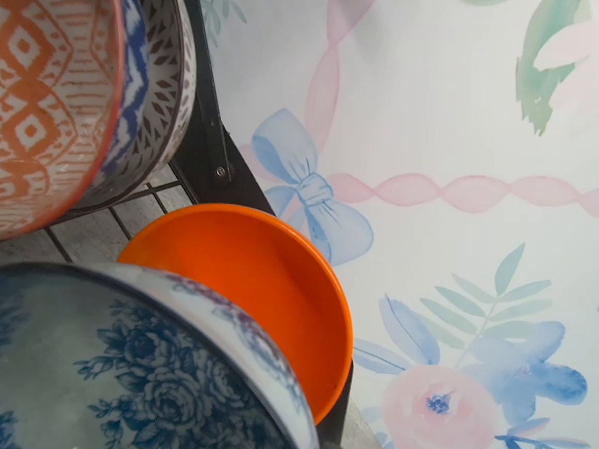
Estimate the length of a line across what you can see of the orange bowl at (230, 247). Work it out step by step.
True size: about 9.9 cm
Opposite edges: (168, 213), (350, 363)
Apparent size = sqrt((350 - 168)^2 + (363 - 213)^2) = 236 px
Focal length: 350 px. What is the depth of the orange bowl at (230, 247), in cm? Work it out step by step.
Distance from the camera = focal length * true size / apparent size = 350 * 9.9 / 236 = 14.7 cm
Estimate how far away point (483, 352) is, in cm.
34.7
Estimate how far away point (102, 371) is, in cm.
11.9
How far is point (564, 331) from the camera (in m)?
0.322
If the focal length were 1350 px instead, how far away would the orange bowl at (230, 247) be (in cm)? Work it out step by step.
Distance from the camera = focal length * true size / apparent size = 1350 * 9.9 / 236 = 56.6 cm
